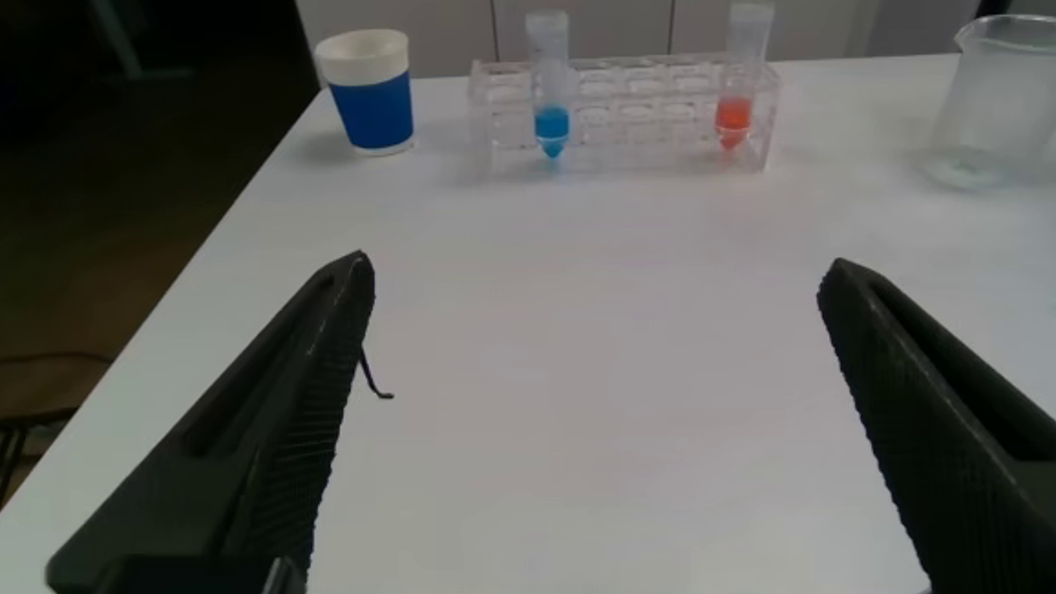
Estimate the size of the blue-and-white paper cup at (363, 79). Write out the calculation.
True span ≈ 10.5 cm
Opposite edges: (360, 32), (368, 154)
Apparent span = √((368 − 360)² + (154 − 32)²) = 122 px
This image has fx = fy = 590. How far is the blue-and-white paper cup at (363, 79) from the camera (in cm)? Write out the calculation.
Distance = focal length × true span / apparent span = 590 × 10.5 / 122 = 50.8 cm
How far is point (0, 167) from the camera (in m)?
2.331
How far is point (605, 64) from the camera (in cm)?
49.8
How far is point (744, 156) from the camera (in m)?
0.485
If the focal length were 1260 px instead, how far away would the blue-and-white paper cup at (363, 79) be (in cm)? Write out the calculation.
Distance = focal length × true span / apparent span = 1260 × 10.5 / 122 = 108.4 cm
